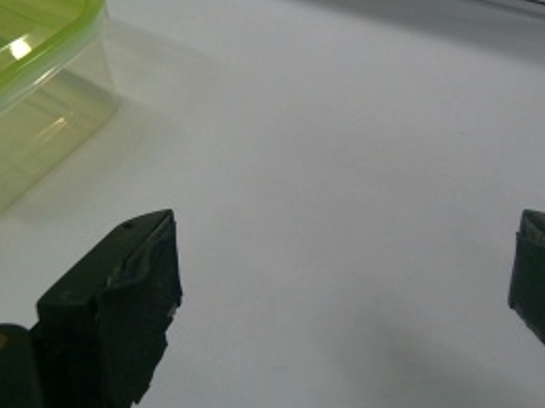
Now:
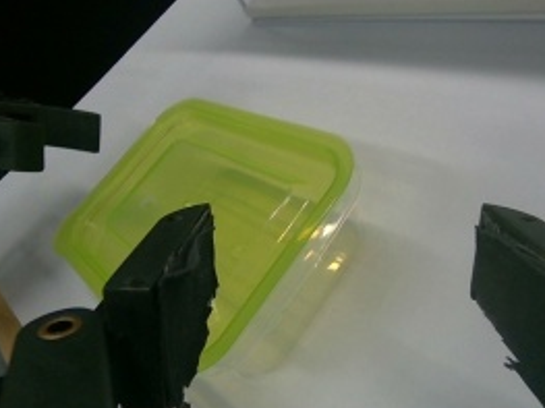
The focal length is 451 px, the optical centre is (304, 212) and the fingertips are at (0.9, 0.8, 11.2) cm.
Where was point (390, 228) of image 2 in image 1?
[147, 104]
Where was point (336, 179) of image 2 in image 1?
[79, 18]
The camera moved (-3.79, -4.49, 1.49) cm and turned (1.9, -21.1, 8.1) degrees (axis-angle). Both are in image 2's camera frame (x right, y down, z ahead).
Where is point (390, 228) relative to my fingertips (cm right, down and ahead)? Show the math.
Same point in image 1: (147, 104)
Lens distortion: small
Without the rotation = (147, 104) rotated by (-1.9, 21.1, -8.1) degrees = (307, 136)
Disparity in y = 136 - 228 = -92 px
Pixels from centre = 136 - 212 = -76 px
Depth = (focal length * move down - pixels from centre * move ahead) / disparity = (451 * (-4.49) - (-76) * 1.49) / (-92) = (-2024.99 - (-113.24)) / (-92) = -1911.75 / (-92) = 20.8 cm
Right of the camera = (x - centre x) * depth / focal length = (390 - 304) * 20.8 / 451 = 4.0 cm
Down from the camera = (y - centre y) * depth / focal length = (228 - 212) * 20.8 / 451 = 0.7 cm
From the fingertips = (right, down, depth) - fingertips = (4.0, 0.7, 20.8) - (0.9, 0.8, 11.2) = (3.1, -0.1, 9.6) cm
Between the fingers? no
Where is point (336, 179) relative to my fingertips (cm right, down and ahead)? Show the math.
Same point in image 1: (79, 18)
Lens distortion: small
Without the rotation = (79, 18) rotated by (-1.9, 21.1, -8.1) degrees = (242, 74)
Disparity in y = 74 - 179 = -105 px
Pixels from centre = 74 - 212 = -138 px
Depth = (focal length * move down - pixels from centre * move ahead) / disparity = (451 * (-4.49) - (-138) * 1.49) / (-105) = (-2024.99 - (-205.62)) / (-105) = -1819.37 / (-105) = 17.3 cm
Right of the camera = (x - centre x) * depth / focal length = (336 - 304) * 17.3 / 451 = 1.2 cm
Down from the camera = (y - centre y) * depth / focal length = (179 - 212) * 17.3 / 451 = -1.3 cm
From the fingertips = (right, down, depth) - fingertips = (1.2, -1.3, 17.3) - (0.9, 0.8, 11.2) = (0.3, -2.1, 6.1) cm
Between the fingers? no
